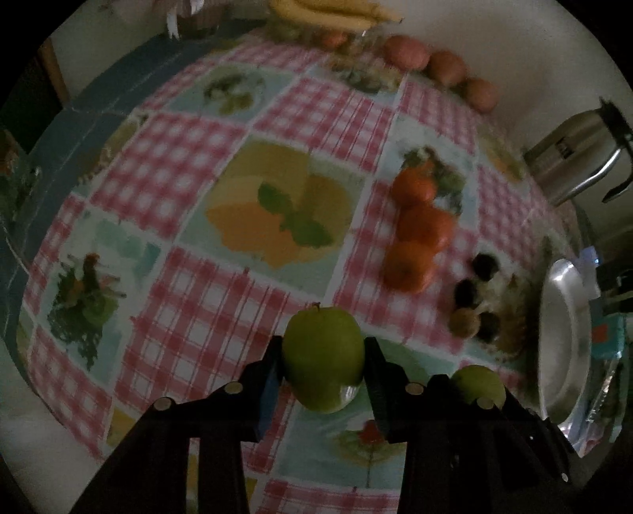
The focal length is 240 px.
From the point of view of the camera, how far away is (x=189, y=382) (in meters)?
0.13

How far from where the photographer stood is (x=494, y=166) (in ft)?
0.83

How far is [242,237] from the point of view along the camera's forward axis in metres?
0.17

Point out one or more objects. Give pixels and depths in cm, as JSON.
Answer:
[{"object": "round green apple", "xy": [322, 356], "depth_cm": 9.9}, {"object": "pink-checked fruit-print tablecloth", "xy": [158, 276], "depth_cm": 14.5}]

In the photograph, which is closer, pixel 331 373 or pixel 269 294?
pixel 331 373

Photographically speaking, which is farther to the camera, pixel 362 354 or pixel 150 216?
pixel 150 216

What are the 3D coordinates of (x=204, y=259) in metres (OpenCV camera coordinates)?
(-0.081, -0.013, 0.156)

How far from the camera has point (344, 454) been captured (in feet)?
0.45

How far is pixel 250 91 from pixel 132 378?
0.30 m

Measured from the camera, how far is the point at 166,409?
0.06 m

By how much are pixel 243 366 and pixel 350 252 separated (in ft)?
0.36

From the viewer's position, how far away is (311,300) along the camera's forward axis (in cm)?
16.4

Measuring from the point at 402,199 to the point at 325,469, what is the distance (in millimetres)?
214

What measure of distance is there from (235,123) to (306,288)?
174 mm

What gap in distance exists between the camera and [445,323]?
7.10 inches

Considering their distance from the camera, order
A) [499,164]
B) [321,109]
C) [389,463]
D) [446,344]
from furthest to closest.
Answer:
[499,164], [321,109], [446,344], [389,463]

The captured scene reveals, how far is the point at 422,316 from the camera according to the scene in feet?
0.58

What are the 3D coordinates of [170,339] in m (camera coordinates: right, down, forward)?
(-0.101, 0.041, 0.137)
